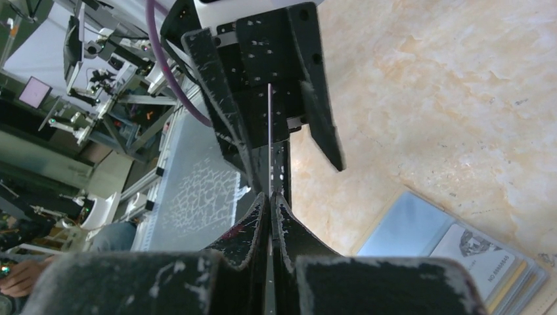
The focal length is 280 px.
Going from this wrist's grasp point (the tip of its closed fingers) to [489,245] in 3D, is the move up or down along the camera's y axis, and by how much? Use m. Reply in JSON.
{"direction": "down", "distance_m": 0.053}

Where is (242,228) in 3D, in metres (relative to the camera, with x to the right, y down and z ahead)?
(-0.012, 0.023, 0.094)

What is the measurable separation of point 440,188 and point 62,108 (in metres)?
4.979

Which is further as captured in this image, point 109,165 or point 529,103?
point 109,165

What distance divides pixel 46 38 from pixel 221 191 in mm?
4634

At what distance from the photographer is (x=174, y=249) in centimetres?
64.0

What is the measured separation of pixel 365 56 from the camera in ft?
1.607

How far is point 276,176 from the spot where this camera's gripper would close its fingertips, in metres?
0.359

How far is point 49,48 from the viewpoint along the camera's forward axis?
3.804 m

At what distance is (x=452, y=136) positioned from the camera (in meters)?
0.321

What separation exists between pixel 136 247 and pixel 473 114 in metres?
0.838

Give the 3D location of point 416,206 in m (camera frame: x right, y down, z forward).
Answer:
(0.149, 0.051, 0.306)

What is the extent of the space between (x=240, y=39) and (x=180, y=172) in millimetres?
675

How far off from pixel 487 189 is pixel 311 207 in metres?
0.220

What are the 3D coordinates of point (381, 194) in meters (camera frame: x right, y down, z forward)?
(0.127, 0.044, 0.352)

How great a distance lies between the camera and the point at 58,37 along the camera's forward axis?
376.4 cm

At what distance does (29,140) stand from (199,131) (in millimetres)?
6081

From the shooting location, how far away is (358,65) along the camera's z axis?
0.493 m

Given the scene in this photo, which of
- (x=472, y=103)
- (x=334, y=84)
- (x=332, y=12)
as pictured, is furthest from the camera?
(x=332, y=12)

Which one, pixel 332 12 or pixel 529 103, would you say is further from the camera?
pixel 332 12

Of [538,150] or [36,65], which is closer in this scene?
[538,150]

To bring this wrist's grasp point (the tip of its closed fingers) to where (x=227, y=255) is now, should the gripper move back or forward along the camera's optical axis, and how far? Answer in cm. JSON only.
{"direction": "back", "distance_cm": 7.6}

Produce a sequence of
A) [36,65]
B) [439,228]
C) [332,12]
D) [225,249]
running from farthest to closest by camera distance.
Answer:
1. [36,65]
2. [332,12]
3. [439,228]
4. [225,249]

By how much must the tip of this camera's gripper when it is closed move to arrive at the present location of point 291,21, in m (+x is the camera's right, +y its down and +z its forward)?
(0.013, -0.117, 0.050)

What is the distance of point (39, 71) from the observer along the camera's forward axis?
3911mm

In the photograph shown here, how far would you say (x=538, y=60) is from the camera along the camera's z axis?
294 mm

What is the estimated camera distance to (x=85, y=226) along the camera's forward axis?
38.12 inches
